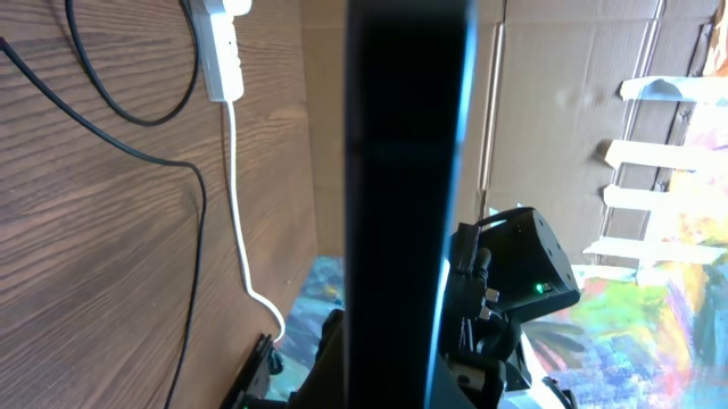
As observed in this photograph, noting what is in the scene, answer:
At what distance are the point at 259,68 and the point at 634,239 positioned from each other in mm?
959

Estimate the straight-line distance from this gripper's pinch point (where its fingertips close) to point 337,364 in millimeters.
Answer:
27

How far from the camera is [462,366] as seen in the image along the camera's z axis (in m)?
0.200

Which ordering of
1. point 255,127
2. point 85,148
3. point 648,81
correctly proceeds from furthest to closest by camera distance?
point 648,81, point 255,127, point 85,148

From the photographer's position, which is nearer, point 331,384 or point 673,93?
point 331,384

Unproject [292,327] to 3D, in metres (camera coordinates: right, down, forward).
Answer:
(-0.229, 0.388, 1.168)

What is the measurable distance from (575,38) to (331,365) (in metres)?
0.914

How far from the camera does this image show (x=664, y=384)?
1085 millimetres

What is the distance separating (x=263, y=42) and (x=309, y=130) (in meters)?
0.308

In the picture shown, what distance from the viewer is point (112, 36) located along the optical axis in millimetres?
320

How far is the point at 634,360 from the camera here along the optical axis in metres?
1.069

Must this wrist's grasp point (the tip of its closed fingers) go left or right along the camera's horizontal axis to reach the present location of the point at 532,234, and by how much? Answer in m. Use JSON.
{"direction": "right", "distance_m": 0.107}

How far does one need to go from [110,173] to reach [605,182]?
3.173ft

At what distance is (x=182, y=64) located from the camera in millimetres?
419

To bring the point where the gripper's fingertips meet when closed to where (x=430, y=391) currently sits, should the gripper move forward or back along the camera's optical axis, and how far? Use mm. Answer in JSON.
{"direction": "back", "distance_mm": 33}

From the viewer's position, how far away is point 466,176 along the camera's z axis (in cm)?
90.6

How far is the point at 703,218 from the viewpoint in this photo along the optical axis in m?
0.881

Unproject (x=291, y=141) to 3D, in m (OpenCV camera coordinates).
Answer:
(-0.158, -0.137, 0.796)

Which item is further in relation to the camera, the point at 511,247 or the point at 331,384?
the point at 511,247

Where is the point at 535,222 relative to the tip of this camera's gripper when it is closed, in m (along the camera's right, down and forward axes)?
(0.111, -0.023, 0.144)

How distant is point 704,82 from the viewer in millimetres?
768

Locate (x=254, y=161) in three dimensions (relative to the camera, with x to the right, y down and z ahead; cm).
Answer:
(-18.4, -7.2, 61.2)

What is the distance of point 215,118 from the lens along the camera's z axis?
1.619ft

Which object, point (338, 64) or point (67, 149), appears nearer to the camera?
point (67, 149)

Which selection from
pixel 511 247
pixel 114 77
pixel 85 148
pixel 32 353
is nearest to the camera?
pixel 511 247

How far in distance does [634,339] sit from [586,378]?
19.0cm

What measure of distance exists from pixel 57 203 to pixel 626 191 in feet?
3.426
